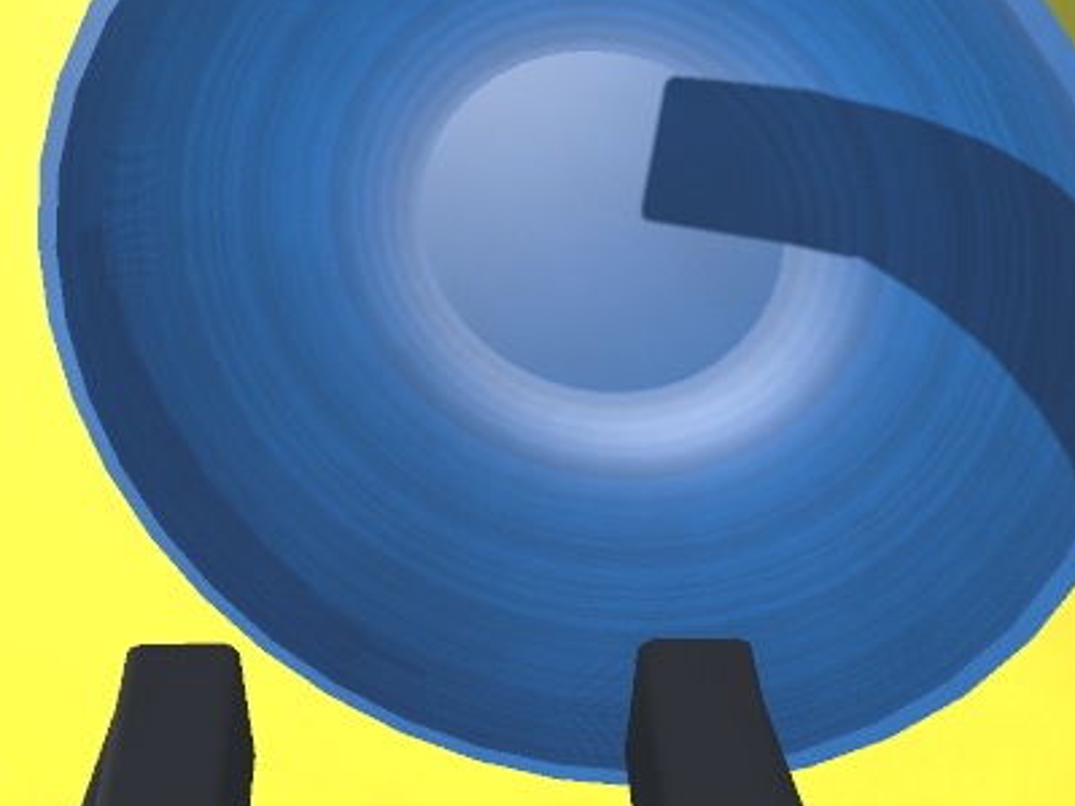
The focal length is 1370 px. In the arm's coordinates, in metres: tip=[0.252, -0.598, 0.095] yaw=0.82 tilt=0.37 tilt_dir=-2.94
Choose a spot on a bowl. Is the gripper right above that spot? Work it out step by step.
Bowl: at (596, 260)
Going straight down, the gripper lands at: (622, 279)
Error right in the picture ~ -0.005 m
Error up in the picture ~ 0.002 m
Picture right, in the arm's axes = (cos(yaw), sin(yaw)) = (cos(0.82), sin(0.82)) = (0.682, 0.731)
Picture up, in the arm's axes = (-sin(yaw), cos(yaw)) = (-0.731, 0.682)
Move = error right * picture right + error up * picture up = -0.005 * (0.682, 0.731) + 0.002 * (-0.731, 0.682) = (-0.005, -0.002) m
New position = tip + move = (0.252, -0.598) + (-0.005, -0.002) = (0.247, -0.600) m
Distance to move = sqrt((-0.005)**2 + (-0.002)**2) = 0.005 m
Lined up (within 0.02 m)? 0.005 < 0.02, so yes
